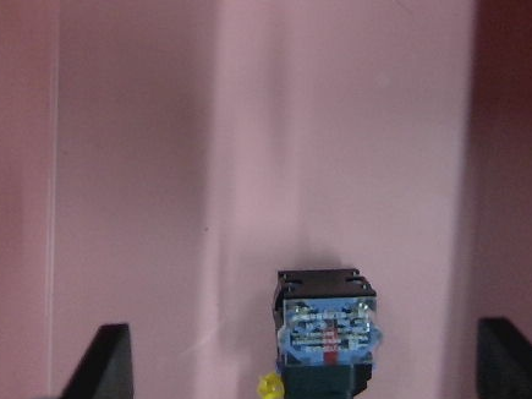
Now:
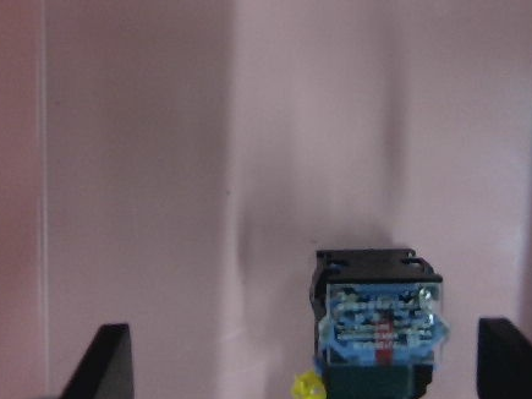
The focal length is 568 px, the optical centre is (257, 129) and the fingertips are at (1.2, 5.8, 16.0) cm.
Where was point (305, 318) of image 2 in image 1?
[268, 328]
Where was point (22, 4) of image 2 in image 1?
[39, 71]
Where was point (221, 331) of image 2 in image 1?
[200, 339]
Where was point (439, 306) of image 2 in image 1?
[374, 316]
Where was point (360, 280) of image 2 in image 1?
[311, 296]
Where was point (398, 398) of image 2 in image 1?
[343, 392]
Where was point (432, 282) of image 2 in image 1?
[369, 296]
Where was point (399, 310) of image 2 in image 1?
[342, 319]
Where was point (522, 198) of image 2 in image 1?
[447, 227]
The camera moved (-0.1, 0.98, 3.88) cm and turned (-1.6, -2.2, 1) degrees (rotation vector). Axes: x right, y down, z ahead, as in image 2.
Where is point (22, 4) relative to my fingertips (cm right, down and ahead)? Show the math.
Match in image 1: (39, 71)
Lens distortion: small
With the camera's turn undone = (39, 71) rotated by (1.6, 2.2, -1) degrees = (62, 59)
Disparity in y = 59 - 4 = 55 px
Pixels from centre = 59 - 129 = -70 px
Depth = (focal length * move down - pixels from centre * move ahead) / disparity = (568 * 0.98 - (-70) * 3.88) / 55 = (556.64 - (-271.6)) / 55 = 828.24 / 55 = 15.1 cm
Right of the camera = (x - centre x) * depth / focal length = (22 - 257) * 15.1 / 568 = -6.2 cm
Down from the camera = (y - centre y) * depth / focal length = (4 - 129) * 15.1 / 568 = -3.3 cm
From the fingertips = (right, down, depth) - fingertips = (-6.2, -3.3, 15.1) - (1.2, 5.8, 16.0) = (-7.4, -9.1, -0.9) cm
Between the fingers? no
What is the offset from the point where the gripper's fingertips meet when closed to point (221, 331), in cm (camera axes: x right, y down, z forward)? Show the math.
Match in image 1: (200, 339)
Lens distortion: small, but the point shifts too little to triangulate reliably
Depth by eye ~ 18.4 cm
Right of the camera = (x - centre x) * depth / focal length = (221 - 257) * 18.4 / 568 = -1.2 cm
Down from the camera = (y - centre y) * depth / focal length = (331 - 129) * 18.4 / 568 = 6.5 cm
From the fingertips = (right, down, depth) - fingertips = (-1.2, 6.5, 18.4) - (1.2, 5.8, 16.0) = (-2.4, 0.7, 2.4) cm
Between the fingers? no
